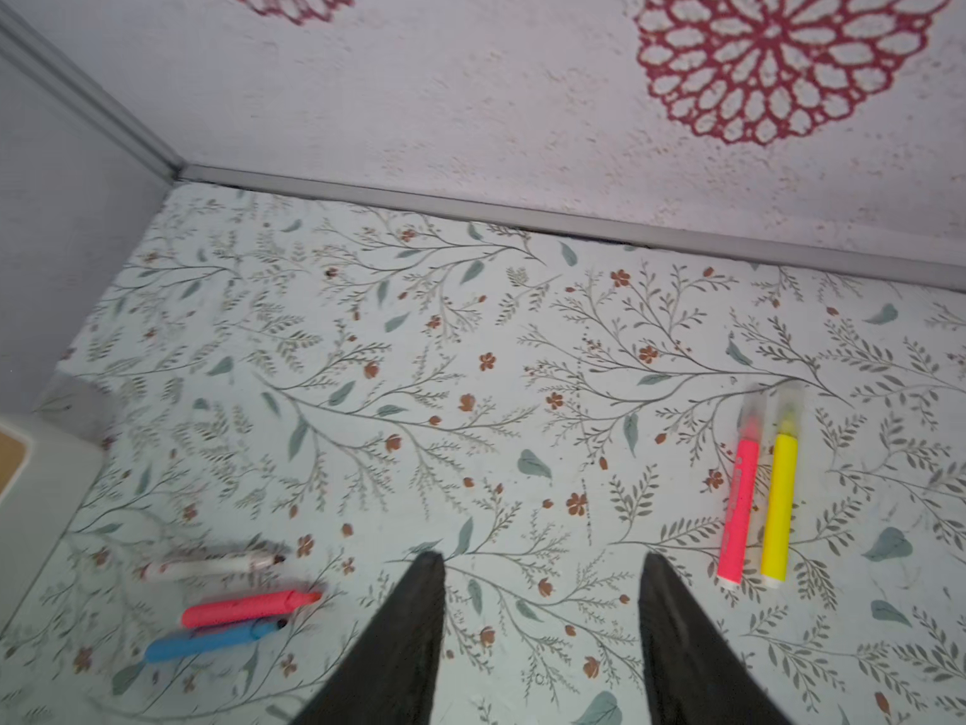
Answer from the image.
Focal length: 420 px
<question>With sorted(objs, key=lambda o: o.x), would the white pen located at (249, 560) appear after or before a detection at the image's centre column? Return JSON.</question>
<answer>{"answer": "before"}</answer>
<question>If the photo were cut along a vertical line running between the pink pen located at (732, 553) and the blue pen located at (182, 644), which piece would hold the blue pen located at (182, 644), the left or right one? Return JSON.</question>
<answer>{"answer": "left"}</answer>
<question>Which direction, left or right as seen in the image, should the white pen located at (249, 560) be nudged to get it closer to the pink pen located at (732, 553)? Return JSON.</question>
<answer>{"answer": "right"}</answer>
